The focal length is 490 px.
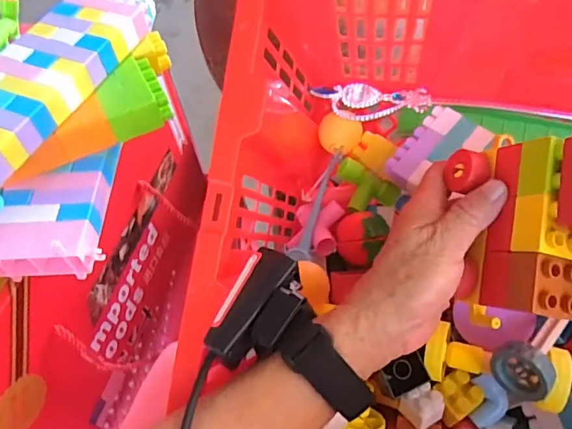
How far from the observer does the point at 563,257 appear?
0.848 feet

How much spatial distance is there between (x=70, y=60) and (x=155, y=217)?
0.19 m

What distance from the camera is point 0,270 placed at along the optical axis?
333 millimetres

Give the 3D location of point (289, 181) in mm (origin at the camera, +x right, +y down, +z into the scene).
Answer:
(3, -30, 443)

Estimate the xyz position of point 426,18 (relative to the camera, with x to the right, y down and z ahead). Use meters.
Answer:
(0.097, -0.135, 0.336)

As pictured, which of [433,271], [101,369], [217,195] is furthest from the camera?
[101,369]

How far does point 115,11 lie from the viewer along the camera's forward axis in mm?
376

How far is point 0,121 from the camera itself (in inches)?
12.52

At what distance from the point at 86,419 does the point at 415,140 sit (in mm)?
394

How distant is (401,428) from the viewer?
36.2 centimetres

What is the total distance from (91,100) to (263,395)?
24.6cm

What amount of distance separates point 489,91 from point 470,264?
18.4cm

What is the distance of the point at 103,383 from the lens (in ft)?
1.56

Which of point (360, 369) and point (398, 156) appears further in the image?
point (398, 156)

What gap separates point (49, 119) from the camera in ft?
1.10

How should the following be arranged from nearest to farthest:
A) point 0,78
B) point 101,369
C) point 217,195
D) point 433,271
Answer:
point 433,271
point 217,195
point 0,78
point 101,369

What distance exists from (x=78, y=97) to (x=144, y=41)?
0.08m

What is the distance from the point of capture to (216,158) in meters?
0.31

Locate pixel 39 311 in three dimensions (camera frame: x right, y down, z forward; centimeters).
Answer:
(-18.9, 7.4, 37.3)

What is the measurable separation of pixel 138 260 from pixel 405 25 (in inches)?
12.93

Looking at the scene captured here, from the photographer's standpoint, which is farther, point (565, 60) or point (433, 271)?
point (565, 60)

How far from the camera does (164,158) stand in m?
0.50

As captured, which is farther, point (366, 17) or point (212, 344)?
point (366, 17)
